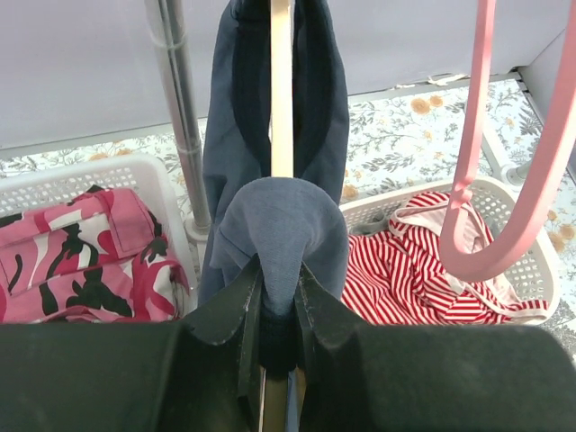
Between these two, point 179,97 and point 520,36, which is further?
point 520,36

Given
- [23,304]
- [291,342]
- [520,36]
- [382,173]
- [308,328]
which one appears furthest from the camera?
[520,36]

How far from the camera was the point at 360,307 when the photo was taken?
50.3 cm

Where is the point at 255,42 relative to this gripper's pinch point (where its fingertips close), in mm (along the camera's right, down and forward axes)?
(-11, -101, 17)

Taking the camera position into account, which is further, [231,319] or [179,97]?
[179,97]

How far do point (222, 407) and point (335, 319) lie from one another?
0.032 m

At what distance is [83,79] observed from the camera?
50.6cm

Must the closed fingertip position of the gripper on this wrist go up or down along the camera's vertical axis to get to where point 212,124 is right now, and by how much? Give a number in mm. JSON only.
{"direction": "up", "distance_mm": 67}

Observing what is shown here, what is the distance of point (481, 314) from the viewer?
1.675 ft

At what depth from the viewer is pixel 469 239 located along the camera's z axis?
54.0 cm

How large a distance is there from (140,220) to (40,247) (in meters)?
0.143

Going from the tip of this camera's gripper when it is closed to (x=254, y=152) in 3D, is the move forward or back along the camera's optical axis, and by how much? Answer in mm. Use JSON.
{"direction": "forward", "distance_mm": 30}

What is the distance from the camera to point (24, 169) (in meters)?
0.569

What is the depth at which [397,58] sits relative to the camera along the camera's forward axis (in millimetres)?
661

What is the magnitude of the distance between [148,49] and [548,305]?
2.223 ft

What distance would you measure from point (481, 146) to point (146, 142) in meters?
0.637

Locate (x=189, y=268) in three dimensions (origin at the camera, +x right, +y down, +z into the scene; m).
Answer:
(-0.115, 0.062, 0.443)

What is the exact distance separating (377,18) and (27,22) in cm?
48.1

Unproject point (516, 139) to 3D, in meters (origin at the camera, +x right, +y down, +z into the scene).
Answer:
(0.480, -0.162, 0.711)

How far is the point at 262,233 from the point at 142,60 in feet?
1.632

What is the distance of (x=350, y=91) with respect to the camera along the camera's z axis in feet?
2.321

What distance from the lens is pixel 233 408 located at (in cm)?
6.7

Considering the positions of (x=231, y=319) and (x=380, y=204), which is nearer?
(x=231, y=319)

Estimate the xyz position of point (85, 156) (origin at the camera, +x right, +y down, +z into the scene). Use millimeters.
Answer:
(-328, -106, 590)

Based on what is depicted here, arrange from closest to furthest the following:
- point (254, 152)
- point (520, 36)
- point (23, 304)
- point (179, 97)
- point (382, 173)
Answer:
point (254, 152) → point (179, 97) → point (23, 304) → point (382, 173) → point (520, 36)

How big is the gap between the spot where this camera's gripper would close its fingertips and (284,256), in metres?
0.042

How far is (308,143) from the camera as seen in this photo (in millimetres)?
167
